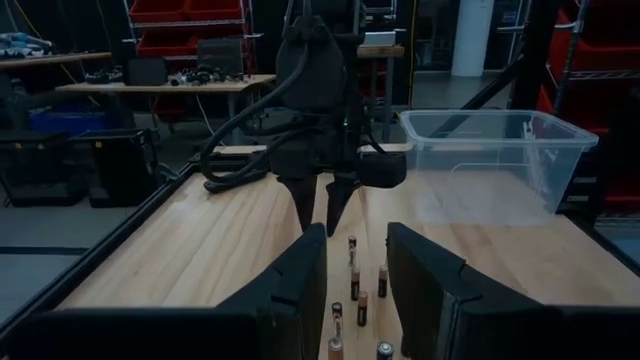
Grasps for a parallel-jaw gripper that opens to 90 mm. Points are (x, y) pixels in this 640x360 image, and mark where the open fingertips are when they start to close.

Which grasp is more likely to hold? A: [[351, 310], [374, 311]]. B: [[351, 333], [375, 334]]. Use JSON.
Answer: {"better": "A", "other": "misses"}

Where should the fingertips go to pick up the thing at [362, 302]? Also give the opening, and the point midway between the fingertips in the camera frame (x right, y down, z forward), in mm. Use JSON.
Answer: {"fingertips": [[348, 311], [376, 316]], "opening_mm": 31, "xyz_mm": [45, 146, 361]}

